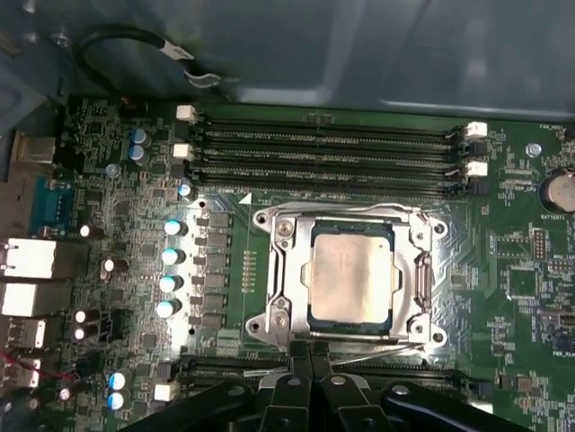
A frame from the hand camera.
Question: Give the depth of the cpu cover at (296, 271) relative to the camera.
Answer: 18 cm

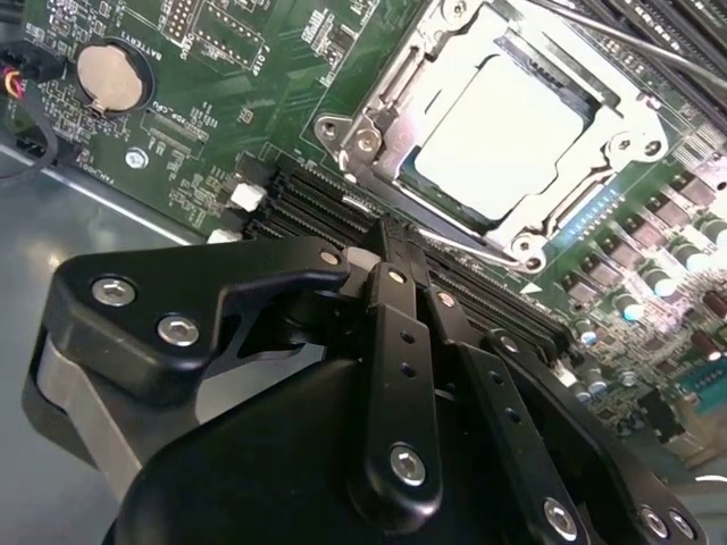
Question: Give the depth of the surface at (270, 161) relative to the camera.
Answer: 16 cm

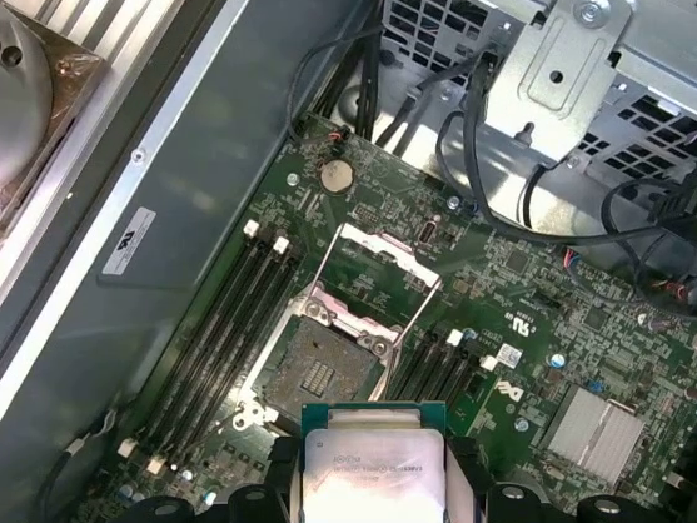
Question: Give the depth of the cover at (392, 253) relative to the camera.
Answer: 31 cm

